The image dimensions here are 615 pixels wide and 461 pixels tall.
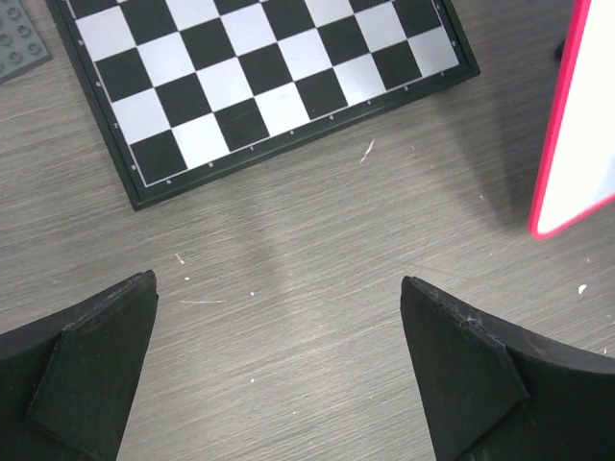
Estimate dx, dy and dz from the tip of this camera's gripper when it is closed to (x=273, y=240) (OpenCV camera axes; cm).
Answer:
(-1.8, -1.0, 20.5)

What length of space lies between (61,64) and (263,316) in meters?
0.268

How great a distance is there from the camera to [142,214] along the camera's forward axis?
33.7 centimetres

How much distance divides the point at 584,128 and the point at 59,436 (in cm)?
33.9

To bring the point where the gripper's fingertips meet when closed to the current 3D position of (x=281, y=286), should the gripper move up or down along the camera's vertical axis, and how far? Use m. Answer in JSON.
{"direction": "down", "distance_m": 0.029}

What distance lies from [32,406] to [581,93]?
0.318 m

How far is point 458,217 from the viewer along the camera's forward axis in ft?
1.257

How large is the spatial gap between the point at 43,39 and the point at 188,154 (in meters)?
0.155

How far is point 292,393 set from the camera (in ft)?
1.156

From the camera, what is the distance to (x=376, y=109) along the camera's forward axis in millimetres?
353

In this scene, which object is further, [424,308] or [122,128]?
[122,128]

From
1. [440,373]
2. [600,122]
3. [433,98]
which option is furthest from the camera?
[433,98]

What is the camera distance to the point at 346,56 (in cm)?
34.9

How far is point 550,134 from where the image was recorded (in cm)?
28.9

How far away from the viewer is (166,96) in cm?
32.4

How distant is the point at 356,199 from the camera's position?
0.368 meters

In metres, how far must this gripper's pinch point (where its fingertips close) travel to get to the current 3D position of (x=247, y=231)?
0.207

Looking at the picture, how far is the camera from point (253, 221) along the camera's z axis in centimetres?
35.2

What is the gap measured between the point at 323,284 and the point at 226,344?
0.316 feet

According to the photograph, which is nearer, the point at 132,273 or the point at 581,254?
the point at 132,273

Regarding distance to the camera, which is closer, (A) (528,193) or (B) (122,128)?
(B) (122,128)

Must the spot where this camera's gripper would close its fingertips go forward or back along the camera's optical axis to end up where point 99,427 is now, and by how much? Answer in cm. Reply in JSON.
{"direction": "back", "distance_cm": 4.9}

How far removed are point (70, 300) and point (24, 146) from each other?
13.1 cm

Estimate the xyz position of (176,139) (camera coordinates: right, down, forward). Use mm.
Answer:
(-104, -72, 324)

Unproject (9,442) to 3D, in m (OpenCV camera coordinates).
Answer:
(-0.051, 0.036, 0.067)

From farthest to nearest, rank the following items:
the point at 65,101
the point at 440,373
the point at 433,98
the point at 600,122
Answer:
the point at 433,98 > the point at 65,101 > the point at 600,122 > the point at 440,373

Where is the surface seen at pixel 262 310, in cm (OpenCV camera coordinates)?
(-3.8, 6.8, 35.1)
